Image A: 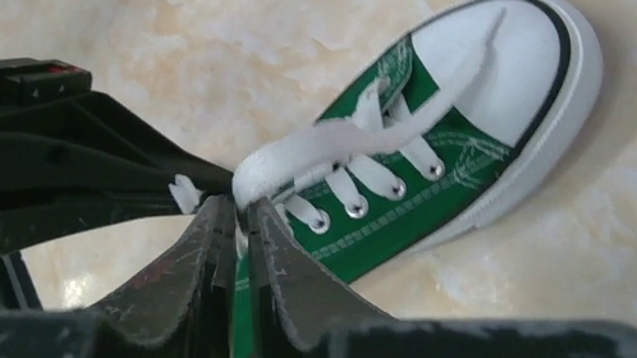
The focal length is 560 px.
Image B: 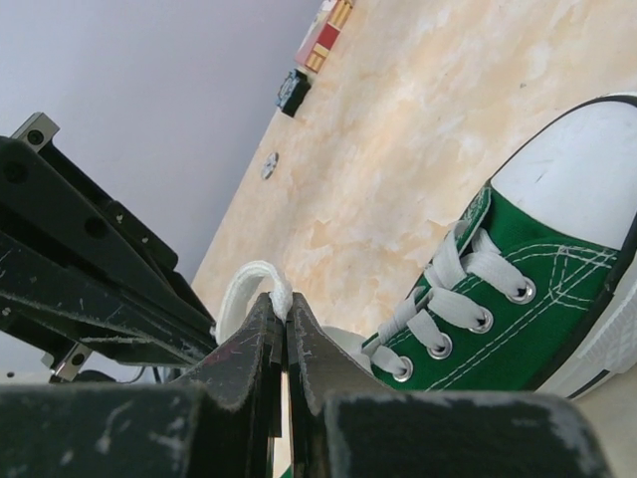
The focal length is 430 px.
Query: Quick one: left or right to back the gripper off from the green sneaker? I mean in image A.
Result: left
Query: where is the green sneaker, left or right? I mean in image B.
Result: right
